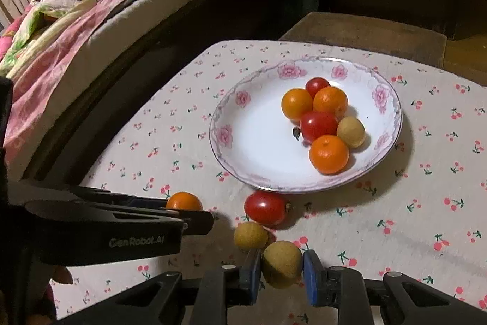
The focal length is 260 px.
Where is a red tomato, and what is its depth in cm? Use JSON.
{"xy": [266, 207], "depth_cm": 20.7}
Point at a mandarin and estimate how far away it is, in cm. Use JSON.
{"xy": [184, 201], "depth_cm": 20.1}
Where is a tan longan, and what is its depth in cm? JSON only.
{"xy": [282, 264], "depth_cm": 13.6}
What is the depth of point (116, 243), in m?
0.099
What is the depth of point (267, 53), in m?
0.362
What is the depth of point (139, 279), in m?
0.223
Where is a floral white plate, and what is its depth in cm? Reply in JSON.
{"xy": [243, 140], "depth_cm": 26.5}
